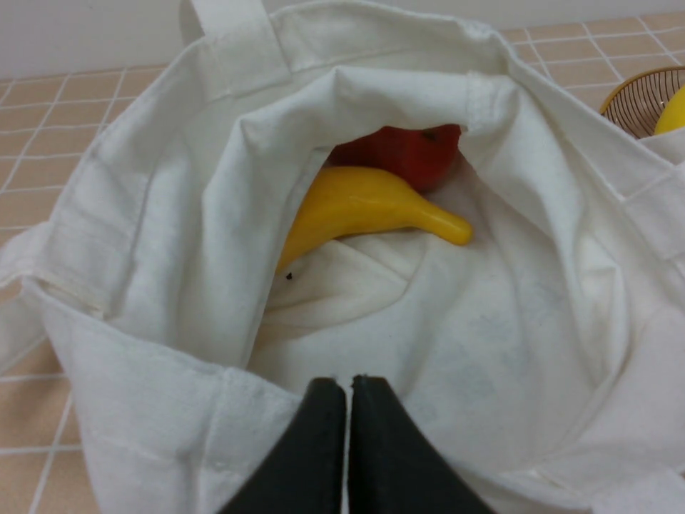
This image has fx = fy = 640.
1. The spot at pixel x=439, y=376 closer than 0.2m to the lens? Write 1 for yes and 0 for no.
0
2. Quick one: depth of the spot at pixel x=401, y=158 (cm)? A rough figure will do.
32cm
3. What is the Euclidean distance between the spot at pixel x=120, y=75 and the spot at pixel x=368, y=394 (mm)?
511mm
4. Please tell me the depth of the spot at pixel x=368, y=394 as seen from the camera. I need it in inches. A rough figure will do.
4in
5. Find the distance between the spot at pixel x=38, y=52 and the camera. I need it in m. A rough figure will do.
0.54m
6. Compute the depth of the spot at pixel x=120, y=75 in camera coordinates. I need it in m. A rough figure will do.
0.55m
